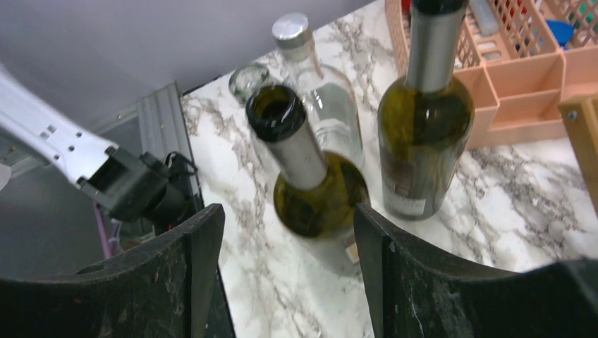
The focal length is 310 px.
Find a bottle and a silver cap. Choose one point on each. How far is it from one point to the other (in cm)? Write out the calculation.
Bottle: pixel (426, 103), depth ≈ 21.2 cm
Silver cap: pixel (291, 31), depth ≈ 25.4 cm
Offset in the image plane ≈ 11.8 cm
Depth offset = 25.4 − 21.2 = 4.2 cm
Total distance = √(offset in the image plane² + depth offset²) = √(11.8² + 4.2²) = 12.5 cm
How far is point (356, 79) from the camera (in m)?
0.52
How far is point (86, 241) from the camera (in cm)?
50.2
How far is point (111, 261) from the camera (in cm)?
7.8
